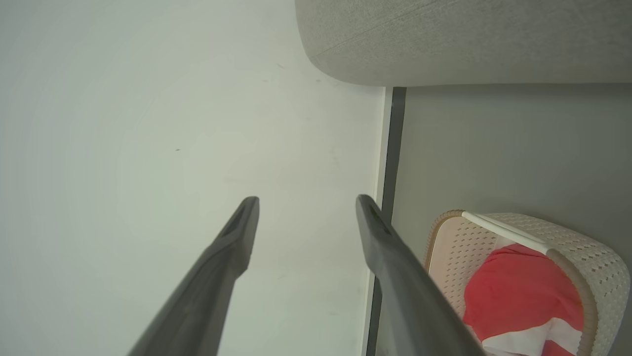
What's the range from the camera to the spot at (71, 131)? Answer: 19.9 inches
What distance separates the spot at (276, 147) from the spot at (82, 76)? Answer: 17.0 inches
I'm wondering how far the spot at (147, 229) is from the spot at (273, 150). Answer: 15.3 inches
Does the camera see the spot at (82, 76) at a greater distance than the spot at (147, 229)? (yes/no) Answer: no
How far is the spot at (215, 78) from the spot at (535, 54)? Answer: 22.5 inches
camera distance: the spot at (276, 147) less than the spot at (215, 78)? (yes/no) Answer: no
How much distance separates the camera from the spot at (273, 150)? Answer: 25.2 inches
